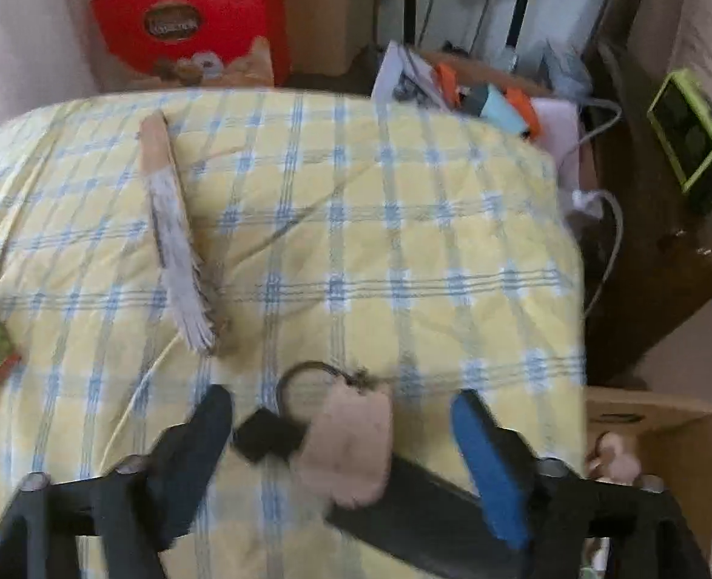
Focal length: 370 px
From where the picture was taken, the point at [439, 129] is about 23cm away.
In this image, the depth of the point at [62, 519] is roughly 5cm.
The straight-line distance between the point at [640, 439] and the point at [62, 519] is 48cm.
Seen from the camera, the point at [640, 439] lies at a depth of 31cm.
